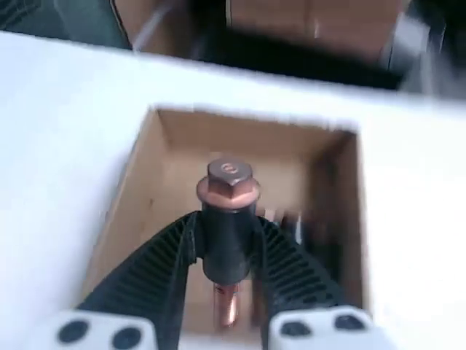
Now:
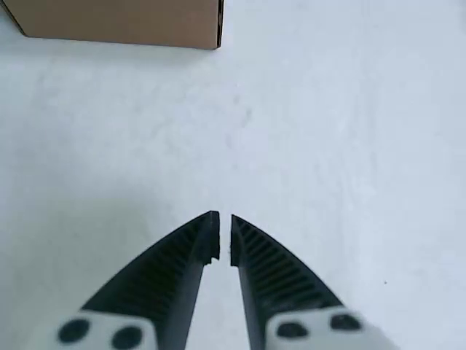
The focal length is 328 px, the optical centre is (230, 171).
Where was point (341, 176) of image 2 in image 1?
out of view
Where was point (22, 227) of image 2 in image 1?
out of view
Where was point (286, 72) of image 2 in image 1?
out of view
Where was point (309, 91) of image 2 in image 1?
out of view
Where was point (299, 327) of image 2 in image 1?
on the gripper
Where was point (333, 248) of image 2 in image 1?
out of view
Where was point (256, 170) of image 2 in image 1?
out of view
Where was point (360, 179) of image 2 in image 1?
out of view
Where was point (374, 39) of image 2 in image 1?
out of view
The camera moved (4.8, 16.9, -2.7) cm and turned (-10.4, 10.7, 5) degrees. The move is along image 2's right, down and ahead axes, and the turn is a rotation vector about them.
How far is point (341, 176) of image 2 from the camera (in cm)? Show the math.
Same point in image 1: out of view, so can't triangulate
Depth ≈ 22.7 cm
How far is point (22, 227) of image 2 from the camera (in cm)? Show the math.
Same point in image 1: out of view, so can't triangulate
Depth ≈ 20.2 cm
